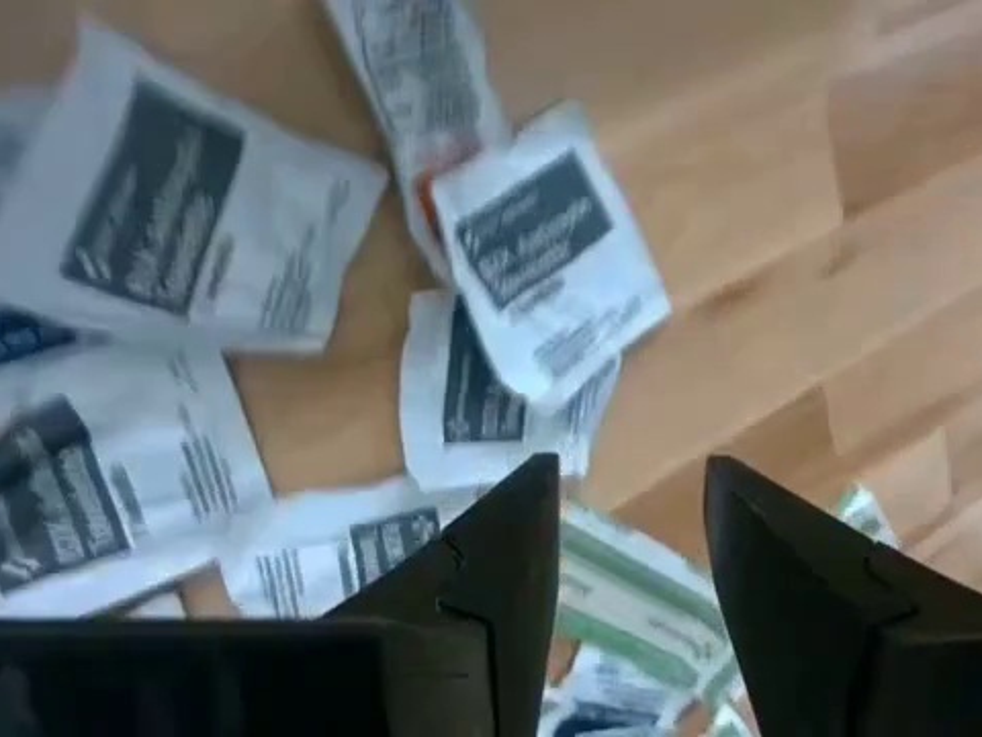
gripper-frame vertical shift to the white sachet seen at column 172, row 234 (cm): up by 4
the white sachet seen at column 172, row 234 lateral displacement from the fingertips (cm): left by 8
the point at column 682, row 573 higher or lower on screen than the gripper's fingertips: lower
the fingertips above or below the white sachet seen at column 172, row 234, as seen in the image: below
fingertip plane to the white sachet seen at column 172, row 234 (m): 0.02
